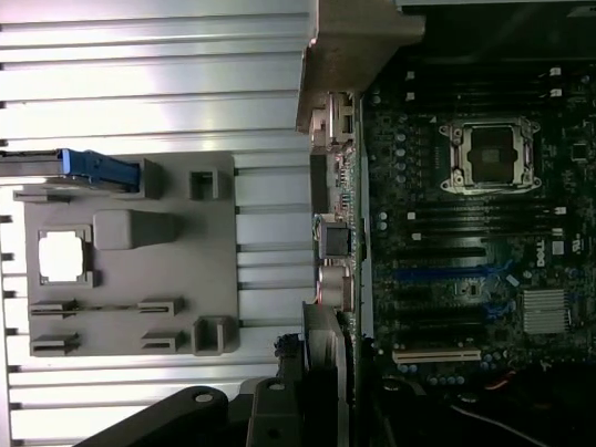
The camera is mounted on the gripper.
What's the depth to the bracket @ [351, 37]? Use m. No need to be exact. Just the number. -> 0.10
Depth estimate for point [137, 90], please. Use m. No need to be exact. Just the number. -> 0.45
Distance of the bracket @ [351, 37] relative to point [424, 49]? Use m. No need to be exact. Just the number. -> 0.33
In this picture, how far from the camera is point [274, 19]? Use m. No need to be exact. Just the number. -> 0.45
Work out how far point [232, 243] is from point [497, 33]. Use m. No need to be exact. Just the number. -> 0.31
Could you work out the distance between point [274, 19] and point [137, 90]? Use m. No need to be exact. Just the number. -> 0.16
